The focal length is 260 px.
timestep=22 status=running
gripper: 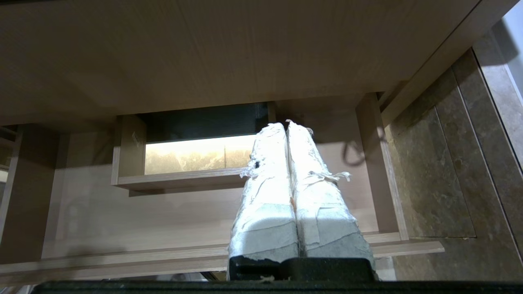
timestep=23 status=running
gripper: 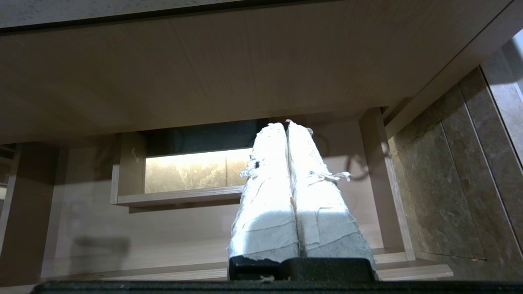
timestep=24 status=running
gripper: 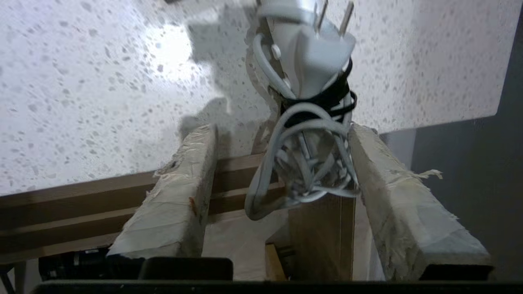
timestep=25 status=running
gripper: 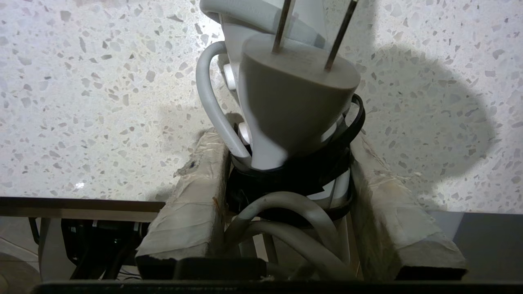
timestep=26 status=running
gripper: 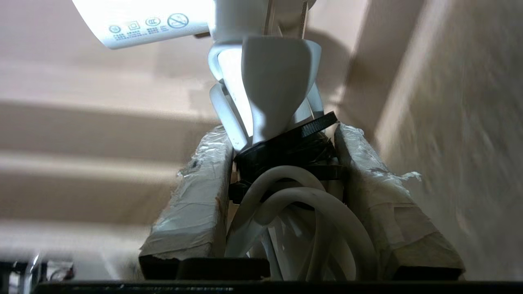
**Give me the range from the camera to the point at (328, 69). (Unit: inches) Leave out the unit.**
12.3

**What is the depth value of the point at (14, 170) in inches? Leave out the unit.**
11.0

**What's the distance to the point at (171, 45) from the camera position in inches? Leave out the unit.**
11.7

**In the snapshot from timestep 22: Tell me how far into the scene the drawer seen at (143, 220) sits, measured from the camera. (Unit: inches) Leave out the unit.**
27.6

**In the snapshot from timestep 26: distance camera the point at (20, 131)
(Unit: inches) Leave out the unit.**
12.6

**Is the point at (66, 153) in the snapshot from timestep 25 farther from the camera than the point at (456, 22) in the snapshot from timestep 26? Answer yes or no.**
no

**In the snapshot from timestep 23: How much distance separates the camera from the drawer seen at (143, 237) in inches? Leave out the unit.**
27.2

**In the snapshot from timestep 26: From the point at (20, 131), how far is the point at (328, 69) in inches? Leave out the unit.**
15.0

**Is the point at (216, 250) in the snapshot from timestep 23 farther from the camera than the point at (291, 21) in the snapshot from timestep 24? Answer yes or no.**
yes

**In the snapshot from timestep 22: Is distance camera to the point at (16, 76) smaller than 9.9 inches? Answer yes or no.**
no

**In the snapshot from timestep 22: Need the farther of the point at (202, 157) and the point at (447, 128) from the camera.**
point at (202, 157)

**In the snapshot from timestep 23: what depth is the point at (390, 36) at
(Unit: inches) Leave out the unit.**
13.3

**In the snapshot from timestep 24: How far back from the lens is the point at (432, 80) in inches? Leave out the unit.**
9.0

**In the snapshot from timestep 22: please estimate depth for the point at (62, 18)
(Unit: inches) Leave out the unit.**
12.6

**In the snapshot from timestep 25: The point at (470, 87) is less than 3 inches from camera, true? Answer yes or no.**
no

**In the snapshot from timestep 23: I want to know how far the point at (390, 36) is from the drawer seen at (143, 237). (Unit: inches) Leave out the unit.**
27.7

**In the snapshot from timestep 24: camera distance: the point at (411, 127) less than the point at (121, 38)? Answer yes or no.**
no

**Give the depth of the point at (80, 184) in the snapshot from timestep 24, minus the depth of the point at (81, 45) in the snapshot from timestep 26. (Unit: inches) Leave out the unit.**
-4.5

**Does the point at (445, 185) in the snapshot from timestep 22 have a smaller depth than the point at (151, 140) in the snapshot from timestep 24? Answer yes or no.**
no

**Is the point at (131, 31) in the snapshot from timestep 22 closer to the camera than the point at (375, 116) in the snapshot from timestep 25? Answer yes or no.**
no

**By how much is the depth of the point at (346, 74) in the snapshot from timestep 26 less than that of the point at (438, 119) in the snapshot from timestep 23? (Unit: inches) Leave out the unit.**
10.4

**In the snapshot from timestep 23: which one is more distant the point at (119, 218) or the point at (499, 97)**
point at (119, 218)

